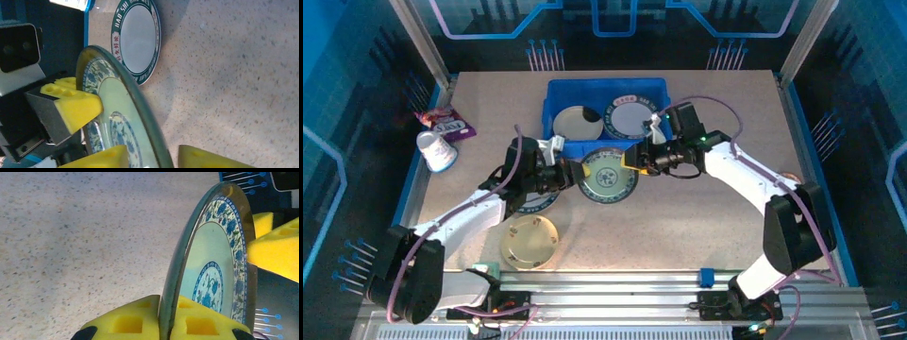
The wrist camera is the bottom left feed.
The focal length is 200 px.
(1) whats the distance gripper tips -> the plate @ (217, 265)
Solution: 7.2 centimetres
